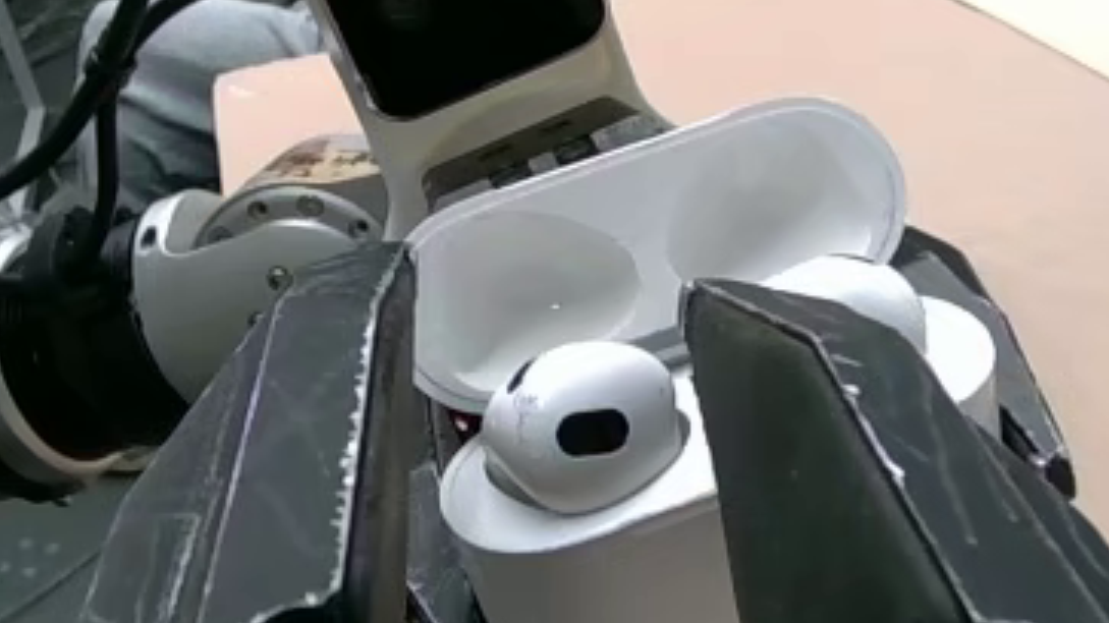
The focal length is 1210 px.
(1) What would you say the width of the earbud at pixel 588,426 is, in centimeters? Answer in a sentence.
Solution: The width across the earbud at pixel 588,426 works out to 2.0 centimeters.
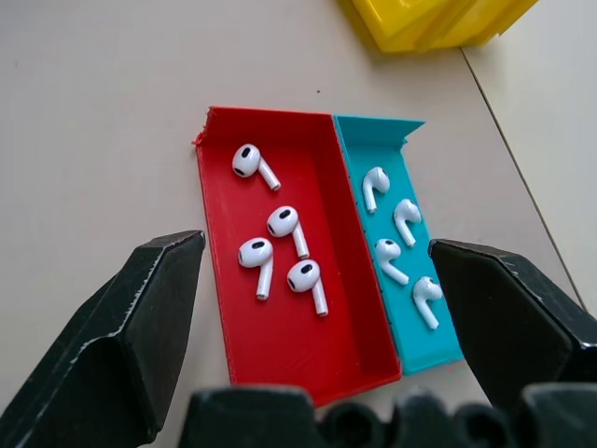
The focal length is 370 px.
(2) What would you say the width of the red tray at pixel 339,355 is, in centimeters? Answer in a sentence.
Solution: The width across the red tray at pixel 339,355 works out to 7.9 centimeters.
